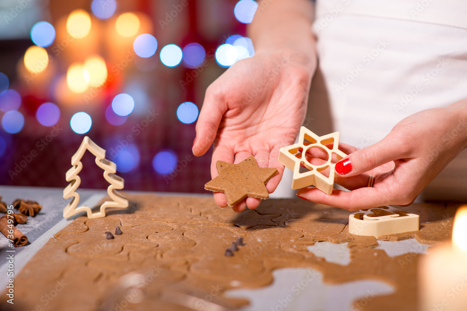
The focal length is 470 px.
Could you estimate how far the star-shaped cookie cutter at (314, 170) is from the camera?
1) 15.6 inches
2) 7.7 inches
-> 1) 15.6 inches
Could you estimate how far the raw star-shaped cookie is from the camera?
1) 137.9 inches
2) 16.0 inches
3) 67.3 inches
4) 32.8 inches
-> 2) 16.0 inches
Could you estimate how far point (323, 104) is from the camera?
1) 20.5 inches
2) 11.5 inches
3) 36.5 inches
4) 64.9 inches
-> 1) 20.5 inches
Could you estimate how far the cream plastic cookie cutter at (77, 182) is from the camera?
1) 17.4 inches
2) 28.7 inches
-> 1) 17.4 inches
